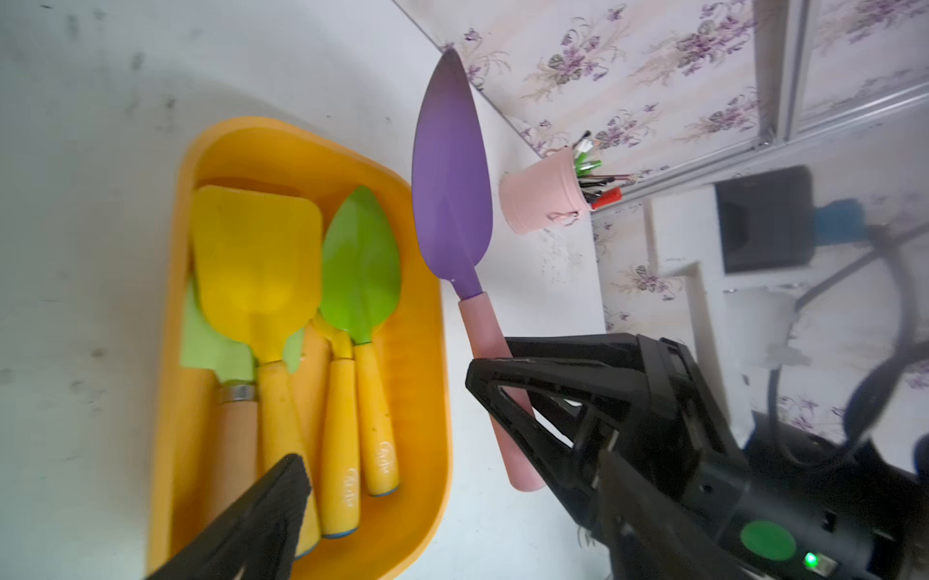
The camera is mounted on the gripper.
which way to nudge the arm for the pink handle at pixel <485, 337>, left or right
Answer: I'm going with right.
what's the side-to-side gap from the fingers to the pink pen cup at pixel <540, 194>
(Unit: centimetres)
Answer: Something like 11.4 centimetres to the right.
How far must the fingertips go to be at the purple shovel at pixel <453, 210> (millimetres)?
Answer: Around 109 millimetres, I'd say.
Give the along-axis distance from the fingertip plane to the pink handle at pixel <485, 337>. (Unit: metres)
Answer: It's 0.077 metres.
